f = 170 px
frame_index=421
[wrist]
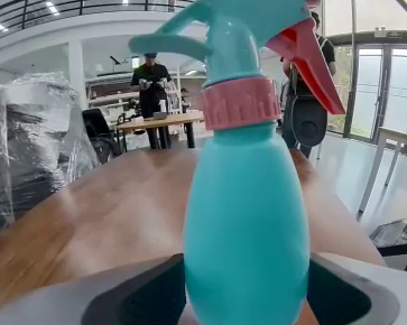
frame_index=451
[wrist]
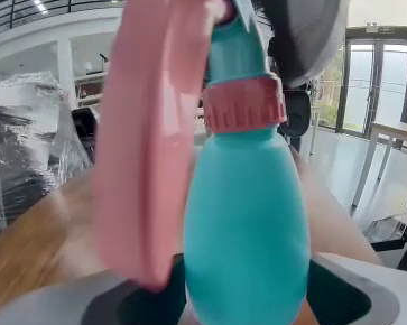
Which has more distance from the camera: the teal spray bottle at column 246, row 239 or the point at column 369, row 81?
The point at column 369, row 81 is farther.
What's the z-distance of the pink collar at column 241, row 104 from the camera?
It's about 7.4 cm away.
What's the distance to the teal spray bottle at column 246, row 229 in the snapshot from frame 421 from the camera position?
It's 7.3 cm away.
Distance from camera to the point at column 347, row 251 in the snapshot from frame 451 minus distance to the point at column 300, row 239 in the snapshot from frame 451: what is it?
4.7 cm, approximately.
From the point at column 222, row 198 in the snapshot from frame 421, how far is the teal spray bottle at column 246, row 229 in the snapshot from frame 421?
About 1.8 cm, straight-line.
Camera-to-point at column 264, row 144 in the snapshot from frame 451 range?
7.4 cm.
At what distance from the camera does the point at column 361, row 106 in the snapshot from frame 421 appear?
About 275.7 cm.
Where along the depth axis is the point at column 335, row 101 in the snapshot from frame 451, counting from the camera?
The depth is 327.9 cm.
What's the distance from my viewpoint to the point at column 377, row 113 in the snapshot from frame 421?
It's roughly 241.8 cm from the lens.
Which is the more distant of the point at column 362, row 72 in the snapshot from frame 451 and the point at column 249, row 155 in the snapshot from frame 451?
It's the point at column 362, row 72 in the snapshot from frame 451.
